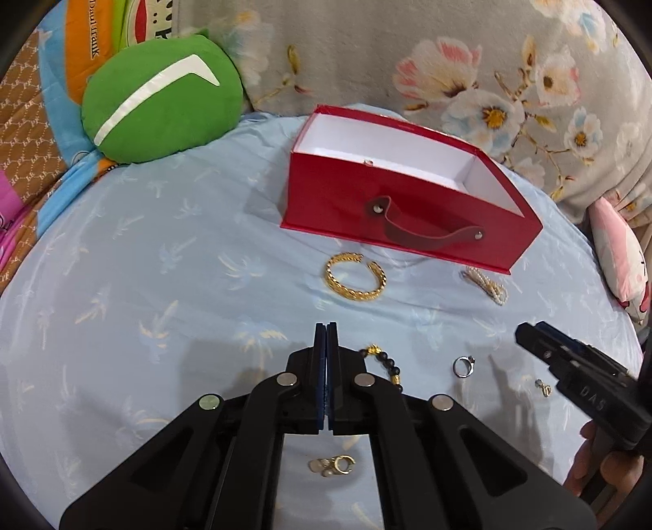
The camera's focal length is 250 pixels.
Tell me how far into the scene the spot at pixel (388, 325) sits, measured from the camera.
0.211 meters
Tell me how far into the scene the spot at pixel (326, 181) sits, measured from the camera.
0.235 meters
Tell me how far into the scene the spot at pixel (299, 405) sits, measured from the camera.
0.069 meters
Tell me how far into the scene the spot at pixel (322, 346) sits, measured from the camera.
0.100 meters
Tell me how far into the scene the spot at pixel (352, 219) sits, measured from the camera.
0.267 meters
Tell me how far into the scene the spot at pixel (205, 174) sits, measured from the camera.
0.334 meters
